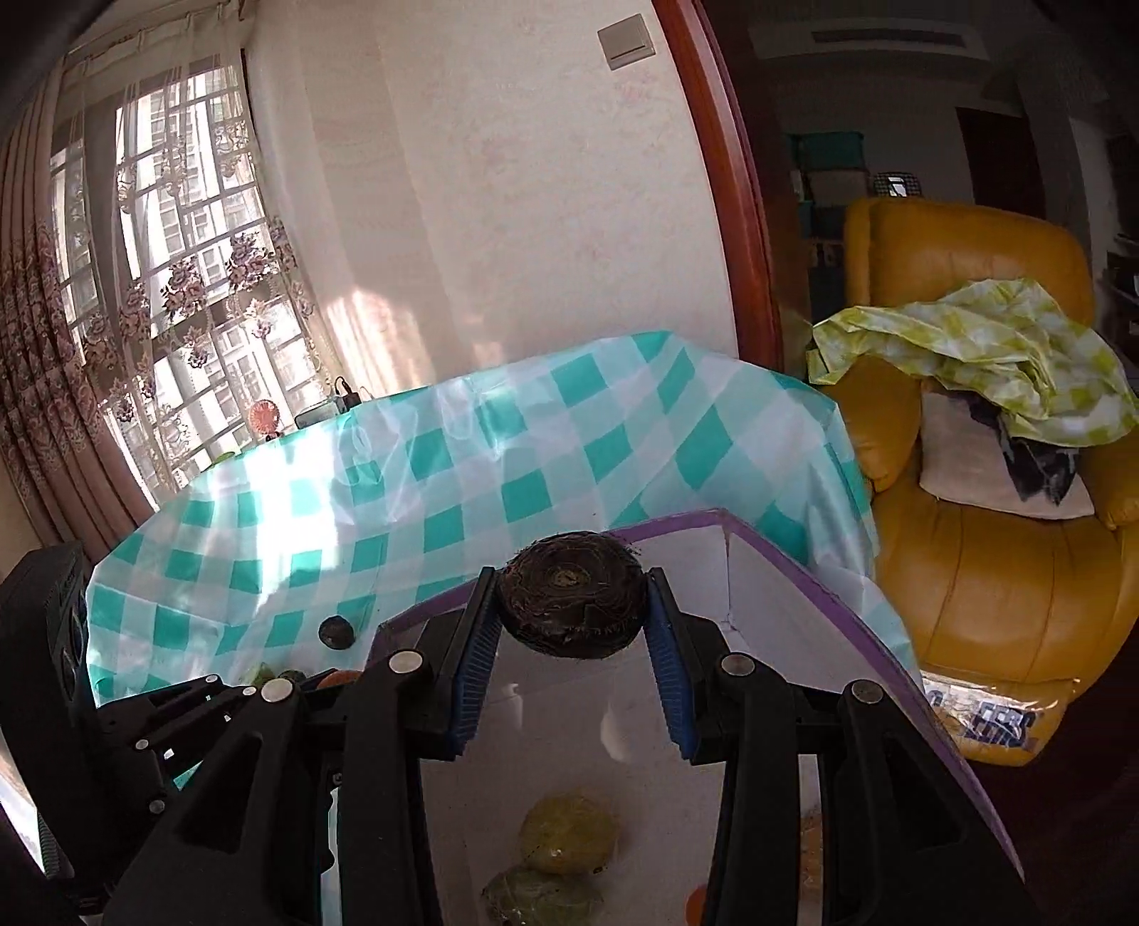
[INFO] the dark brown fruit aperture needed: 0.039 m
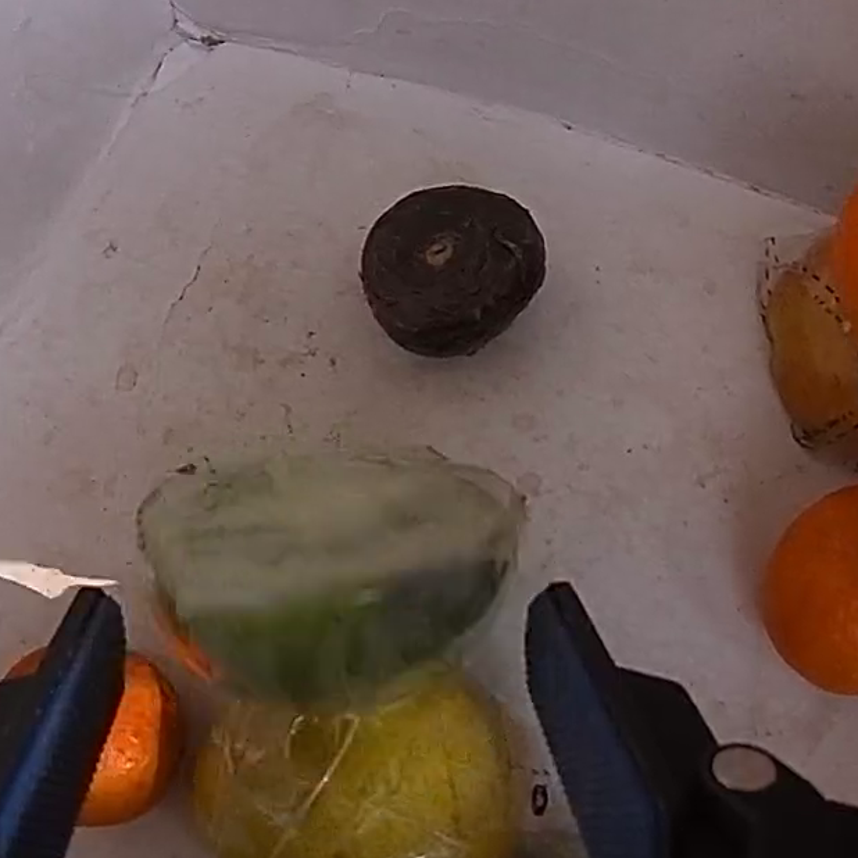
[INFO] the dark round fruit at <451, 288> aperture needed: 0.040 m
